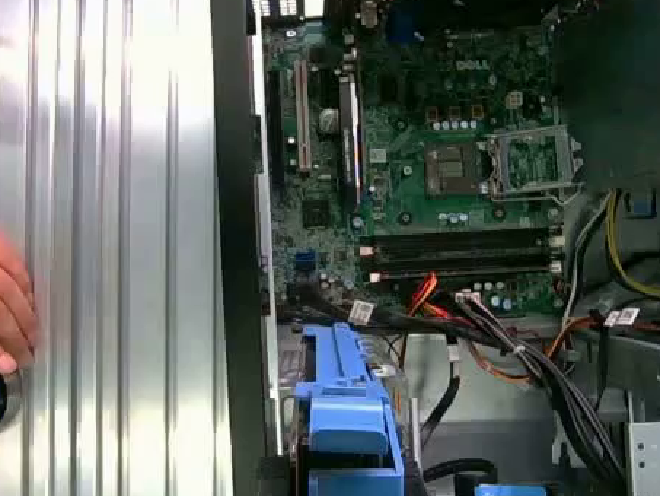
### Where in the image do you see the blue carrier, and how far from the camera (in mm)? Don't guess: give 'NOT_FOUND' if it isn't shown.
[348, 458], 130 millimeters

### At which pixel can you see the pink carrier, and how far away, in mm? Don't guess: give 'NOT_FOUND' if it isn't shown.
NOT_FOUND

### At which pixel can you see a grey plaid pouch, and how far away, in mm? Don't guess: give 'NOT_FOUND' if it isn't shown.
NOT_FOUND

